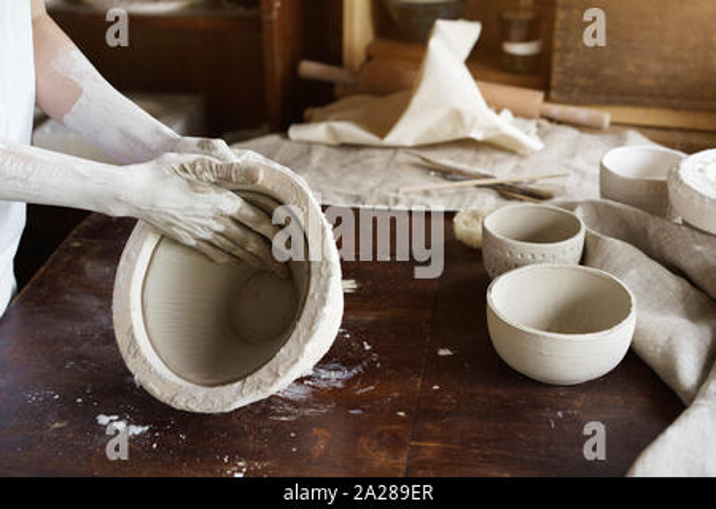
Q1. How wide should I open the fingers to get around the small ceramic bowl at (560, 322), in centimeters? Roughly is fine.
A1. My estimate is 14 centimeters.

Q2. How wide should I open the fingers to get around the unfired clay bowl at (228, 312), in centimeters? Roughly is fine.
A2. My estimate is 22 centimeters.

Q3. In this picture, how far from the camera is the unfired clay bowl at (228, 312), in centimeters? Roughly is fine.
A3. Roughly 135 centimeters.

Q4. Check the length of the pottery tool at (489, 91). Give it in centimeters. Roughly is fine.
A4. About 47 centimeters.

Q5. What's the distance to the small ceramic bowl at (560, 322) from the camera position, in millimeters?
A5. The depth is 1327 millimeters.

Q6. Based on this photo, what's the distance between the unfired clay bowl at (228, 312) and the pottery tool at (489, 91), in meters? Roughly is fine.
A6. Somewhere around 0.76 meters.

